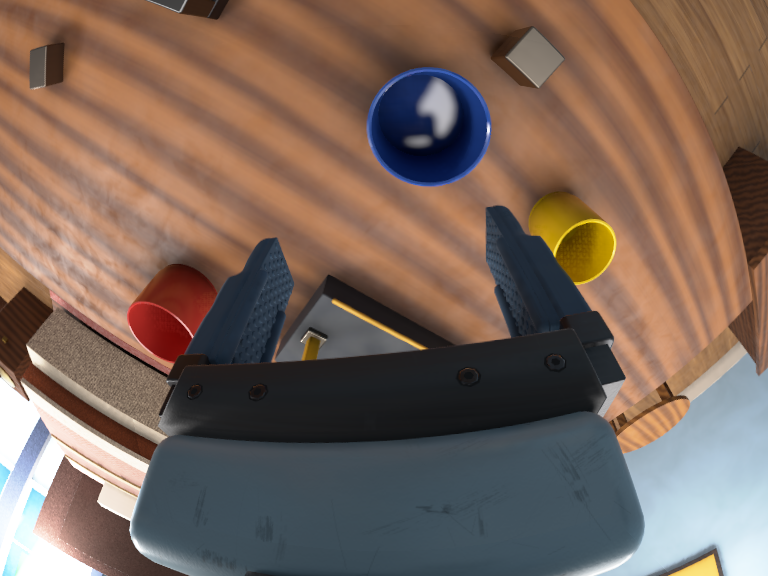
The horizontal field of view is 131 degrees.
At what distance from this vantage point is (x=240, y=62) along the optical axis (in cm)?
20.8

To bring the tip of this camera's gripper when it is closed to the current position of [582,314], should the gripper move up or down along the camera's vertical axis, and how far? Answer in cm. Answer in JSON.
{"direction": "down", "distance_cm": 2.6}

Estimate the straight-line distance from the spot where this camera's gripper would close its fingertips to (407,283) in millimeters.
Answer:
184

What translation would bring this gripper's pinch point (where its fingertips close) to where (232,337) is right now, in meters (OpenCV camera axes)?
(-0.048, 0.035, -0.054)

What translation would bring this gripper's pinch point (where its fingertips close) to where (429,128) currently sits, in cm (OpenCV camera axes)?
(3.6, -10.6, 8.8)

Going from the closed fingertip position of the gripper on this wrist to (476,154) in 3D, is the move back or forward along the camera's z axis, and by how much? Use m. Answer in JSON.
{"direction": "forward", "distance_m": 0.045}

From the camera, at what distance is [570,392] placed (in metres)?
0.053

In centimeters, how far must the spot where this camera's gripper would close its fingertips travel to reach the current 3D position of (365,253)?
16.3

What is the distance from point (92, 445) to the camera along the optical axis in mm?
1129

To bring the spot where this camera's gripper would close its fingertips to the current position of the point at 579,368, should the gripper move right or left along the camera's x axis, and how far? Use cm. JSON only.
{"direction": "right", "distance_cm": 3.8}

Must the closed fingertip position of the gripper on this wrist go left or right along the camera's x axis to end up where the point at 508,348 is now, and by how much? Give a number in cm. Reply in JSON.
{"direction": "right", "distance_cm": 2.6}

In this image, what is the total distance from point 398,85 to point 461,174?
0.092 m

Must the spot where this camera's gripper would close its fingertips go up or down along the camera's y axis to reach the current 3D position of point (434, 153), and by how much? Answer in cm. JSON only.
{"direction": "up", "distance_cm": 8.9}

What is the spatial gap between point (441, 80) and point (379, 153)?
3.46 inches

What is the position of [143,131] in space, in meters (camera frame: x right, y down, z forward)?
(-0.226, -0.147, 0.234)

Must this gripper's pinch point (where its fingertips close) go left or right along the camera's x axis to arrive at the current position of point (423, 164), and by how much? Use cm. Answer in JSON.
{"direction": "right", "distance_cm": 3.0}

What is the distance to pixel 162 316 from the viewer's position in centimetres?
34.5

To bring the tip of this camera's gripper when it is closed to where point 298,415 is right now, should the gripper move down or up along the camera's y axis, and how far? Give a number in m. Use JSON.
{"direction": "down", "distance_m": 0.043}

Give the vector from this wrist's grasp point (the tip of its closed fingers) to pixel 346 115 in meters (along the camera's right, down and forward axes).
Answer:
(-0.029, -0.117, 0.086)

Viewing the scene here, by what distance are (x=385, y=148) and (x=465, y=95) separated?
7.1 centimetres
